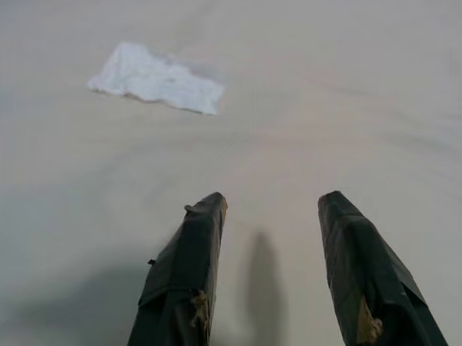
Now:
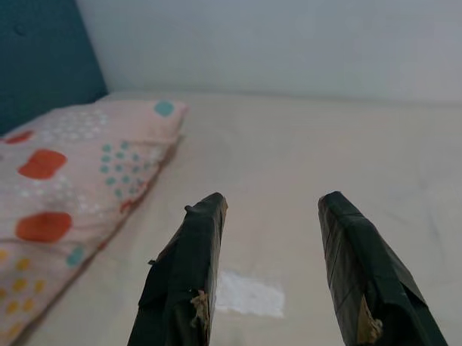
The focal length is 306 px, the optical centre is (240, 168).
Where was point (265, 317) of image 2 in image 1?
[186, 105]
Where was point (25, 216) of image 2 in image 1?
out of view
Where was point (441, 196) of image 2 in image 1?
out of view
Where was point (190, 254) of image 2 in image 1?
on the gripper
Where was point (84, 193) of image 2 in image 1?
out of view
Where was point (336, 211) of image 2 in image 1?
on the gripper
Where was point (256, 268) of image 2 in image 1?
[185, 50]
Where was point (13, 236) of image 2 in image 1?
out of view
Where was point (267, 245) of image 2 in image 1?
[208, 29]
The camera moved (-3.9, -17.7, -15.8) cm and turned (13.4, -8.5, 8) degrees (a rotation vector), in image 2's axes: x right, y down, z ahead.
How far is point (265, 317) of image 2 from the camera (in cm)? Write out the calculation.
In image 1: (186, 105)
Lens distortion: small
Without the rotation = (186, 105) rotated by (-13.4, 8.5, -8) degrees = (230, 182)
Parallax in y = 182 − 317 = -135 px
Pixels from centre = 182 − 168 = 14 px
Depth = (focal length × move down − pixels from centre × move ahead) ÷ parallax = (306 × (-17.7) − 14 × (-15.8)) ÷ (-135) = (-5416.2 − (-221.2)) ÷ (-135) = -5195 ÷ (-135) = 38.5 cm
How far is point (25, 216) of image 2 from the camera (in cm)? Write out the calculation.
In image 1: out of view, so can't triangulate
Estimated depth ≈ 38.9 cm
